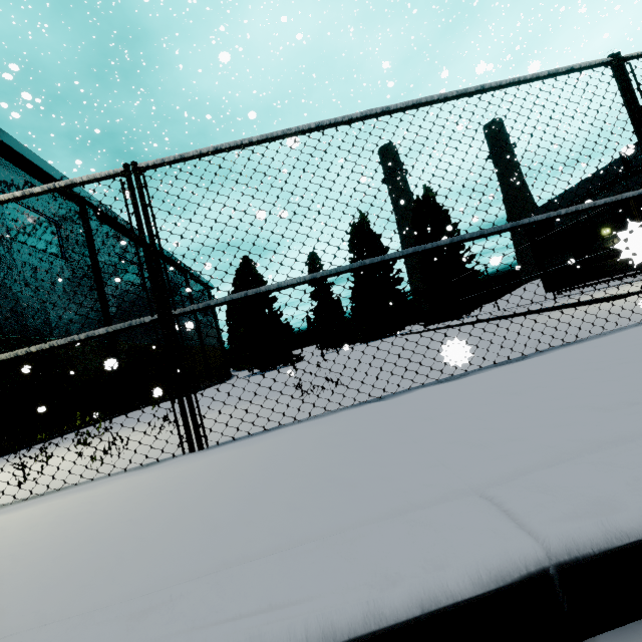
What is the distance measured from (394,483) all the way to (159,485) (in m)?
1.79

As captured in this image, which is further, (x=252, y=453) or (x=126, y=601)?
(x=252, y=453)

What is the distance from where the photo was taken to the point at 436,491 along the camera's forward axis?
4.08 feet

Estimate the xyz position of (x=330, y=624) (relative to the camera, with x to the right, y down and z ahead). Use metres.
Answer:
(0.02, 0.72, 0.76)

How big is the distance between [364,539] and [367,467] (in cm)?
62

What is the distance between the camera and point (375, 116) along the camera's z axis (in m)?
3.50

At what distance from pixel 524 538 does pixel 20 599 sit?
6.11ft

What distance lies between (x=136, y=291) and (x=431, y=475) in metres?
32.1

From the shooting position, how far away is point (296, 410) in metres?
3.84

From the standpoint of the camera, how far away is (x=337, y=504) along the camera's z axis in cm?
134

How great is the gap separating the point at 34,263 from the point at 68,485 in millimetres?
20054

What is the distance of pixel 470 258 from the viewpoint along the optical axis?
28422 mm

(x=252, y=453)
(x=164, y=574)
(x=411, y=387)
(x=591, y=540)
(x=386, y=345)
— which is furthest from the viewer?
(x=386, y=345)

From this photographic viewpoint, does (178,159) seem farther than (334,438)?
Yes

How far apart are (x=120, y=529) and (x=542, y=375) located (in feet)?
9.67

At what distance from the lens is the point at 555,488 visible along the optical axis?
1003 mm

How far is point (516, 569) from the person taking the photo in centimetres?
80

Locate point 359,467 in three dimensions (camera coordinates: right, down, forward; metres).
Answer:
(0.20, 0.76, 1.67)

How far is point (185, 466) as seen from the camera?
105 inches

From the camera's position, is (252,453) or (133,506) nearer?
(133,506)

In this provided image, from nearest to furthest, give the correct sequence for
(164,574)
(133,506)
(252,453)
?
(164,574) < (133,506) < (252,453)

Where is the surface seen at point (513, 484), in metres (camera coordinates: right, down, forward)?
(0.66, 0.56, 1.10)

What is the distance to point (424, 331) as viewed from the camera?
69.3ft
